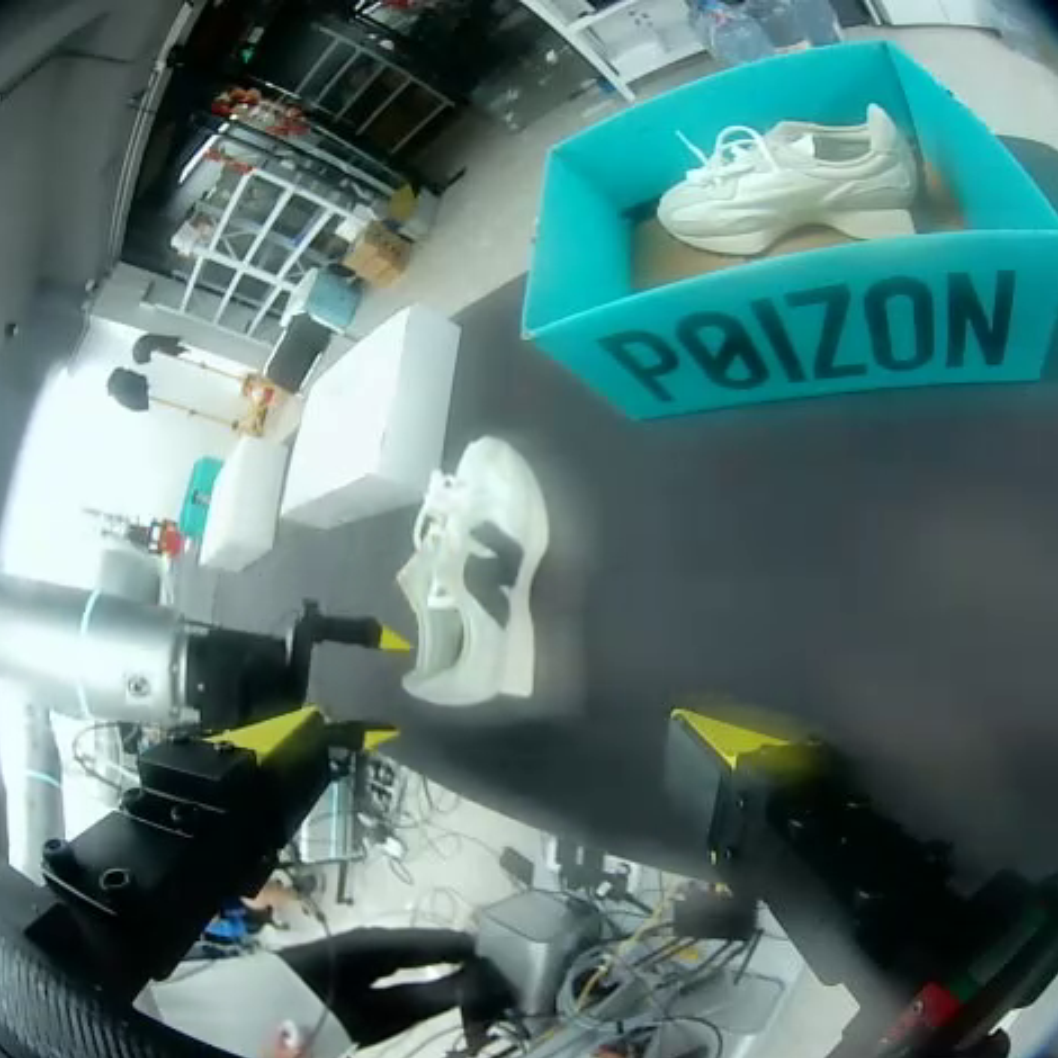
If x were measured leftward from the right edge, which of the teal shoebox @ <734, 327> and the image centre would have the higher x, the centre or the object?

the centre

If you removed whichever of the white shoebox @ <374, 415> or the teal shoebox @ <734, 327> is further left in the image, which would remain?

the teal shoebox

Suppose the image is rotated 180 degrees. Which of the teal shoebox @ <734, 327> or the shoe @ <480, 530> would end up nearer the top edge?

the shoe

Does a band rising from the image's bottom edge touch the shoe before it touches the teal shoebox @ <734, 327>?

yes

